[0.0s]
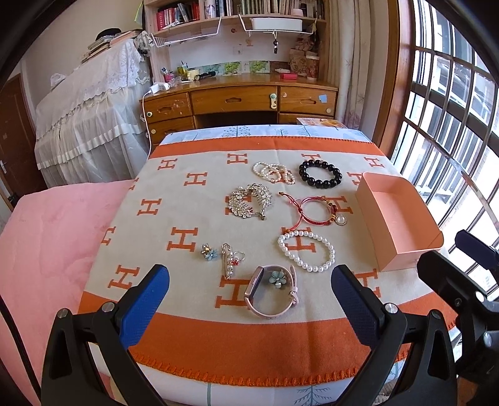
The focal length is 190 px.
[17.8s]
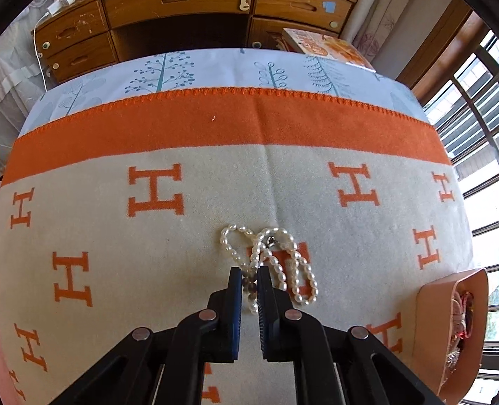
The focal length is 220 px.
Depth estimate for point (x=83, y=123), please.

6.7in

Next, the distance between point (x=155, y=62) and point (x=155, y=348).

11.6in

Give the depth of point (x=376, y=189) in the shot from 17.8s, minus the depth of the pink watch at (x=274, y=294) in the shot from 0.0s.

-1.4in

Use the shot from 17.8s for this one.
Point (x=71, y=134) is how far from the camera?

6.5in

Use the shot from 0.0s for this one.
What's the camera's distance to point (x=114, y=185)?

24.4in

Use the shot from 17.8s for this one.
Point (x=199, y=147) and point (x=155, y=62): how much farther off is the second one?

1.6in

